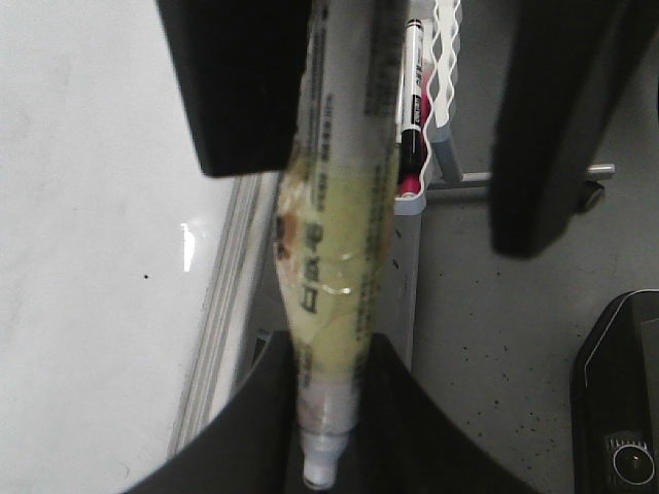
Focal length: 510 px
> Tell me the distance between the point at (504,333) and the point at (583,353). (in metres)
0.135
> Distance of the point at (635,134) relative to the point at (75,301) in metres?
1.134
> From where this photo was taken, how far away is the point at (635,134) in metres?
1.038
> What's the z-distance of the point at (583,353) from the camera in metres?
0.842
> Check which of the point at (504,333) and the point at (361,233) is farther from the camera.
point at (504,333)
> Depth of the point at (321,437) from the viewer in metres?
0.099
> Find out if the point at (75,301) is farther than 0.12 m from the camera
yes
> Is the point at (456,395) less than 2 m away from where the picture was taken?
yes
